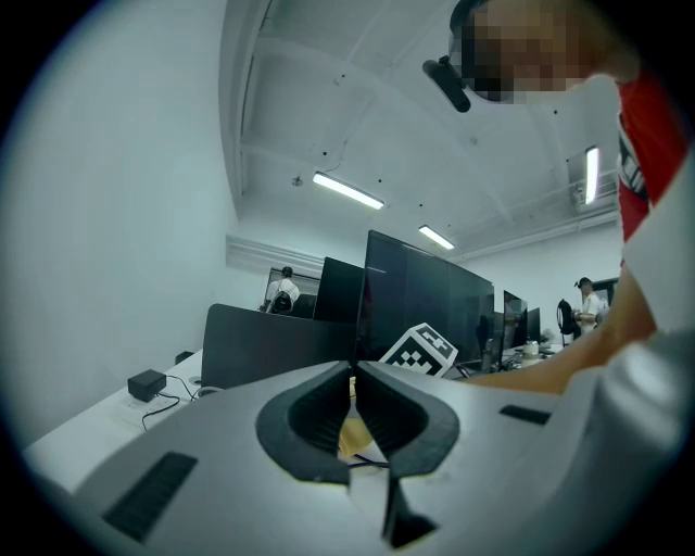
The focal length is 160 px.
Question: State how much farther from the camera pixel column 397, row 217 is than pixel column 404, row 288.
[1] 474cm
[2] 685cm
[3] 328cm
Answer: 3

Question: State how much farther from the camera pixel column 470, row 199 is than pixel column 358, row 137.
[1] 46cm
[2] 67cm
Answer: 2

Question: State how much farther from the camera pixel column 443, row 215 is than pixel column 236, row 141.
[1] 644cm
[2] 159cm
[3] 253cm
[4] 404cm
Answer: 2

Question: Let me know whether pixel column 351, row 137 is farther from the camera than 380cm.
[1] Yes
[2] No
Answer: 2

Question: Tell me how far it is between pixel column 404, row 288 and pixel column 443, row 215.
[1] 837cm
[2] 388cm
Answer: 2

